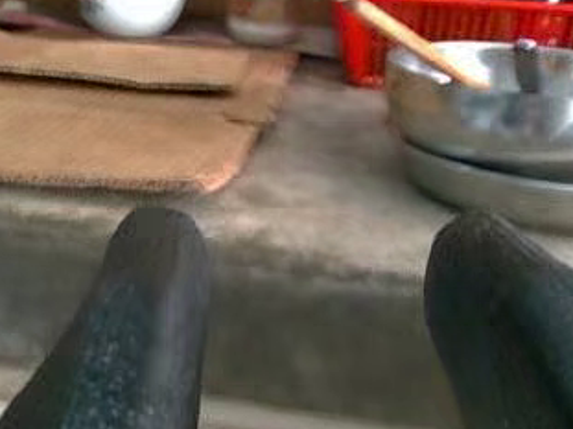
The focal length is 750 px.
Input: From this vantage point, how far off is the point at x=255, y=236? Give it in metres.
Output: Somewhere near 0.329 m.
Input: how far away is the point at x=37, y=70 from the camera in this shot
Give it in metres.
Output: Close to 0.527 m.
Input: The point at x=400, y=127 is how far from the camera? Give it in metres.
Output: Approximately 0.388 m.
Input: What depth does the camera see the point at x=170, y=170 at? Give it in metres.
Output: Its depth is about 0.380 m.
